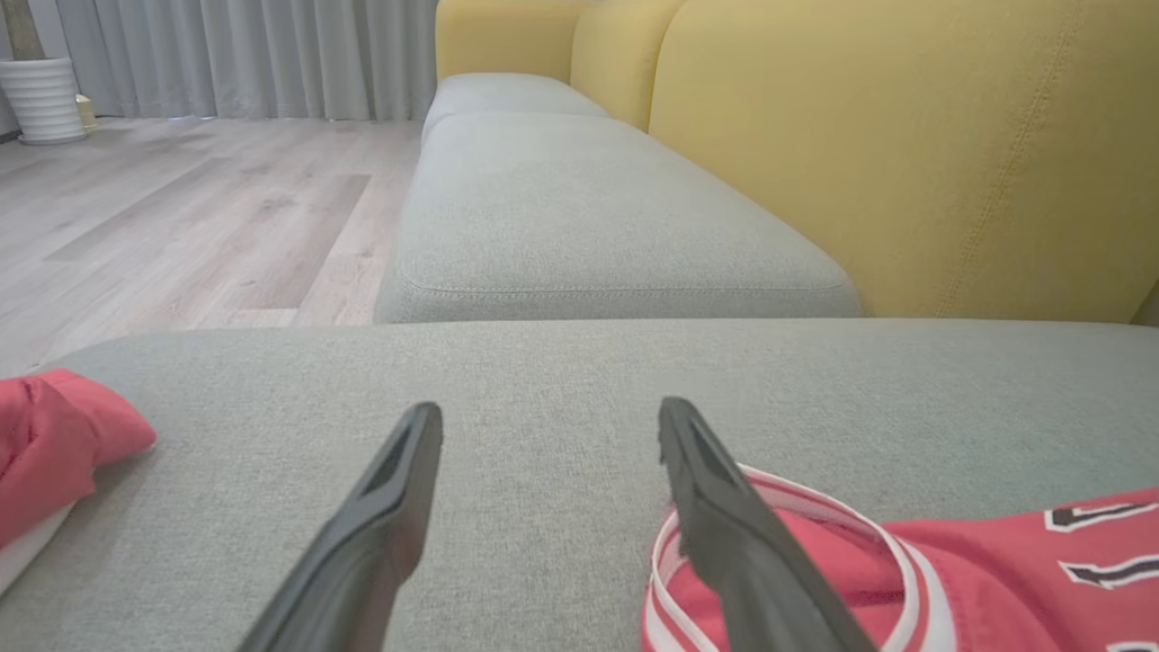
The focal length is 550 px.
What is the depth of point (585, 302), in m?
0.580
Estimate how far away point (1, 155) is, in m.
2.309
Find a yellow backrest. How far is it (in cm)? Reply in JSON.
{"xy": [951, 132], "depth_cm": 56.7}
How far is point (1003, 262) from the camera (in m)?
0.571
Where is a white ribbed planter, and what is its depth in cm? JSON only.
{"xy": [38, 98], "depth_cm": 244.0}
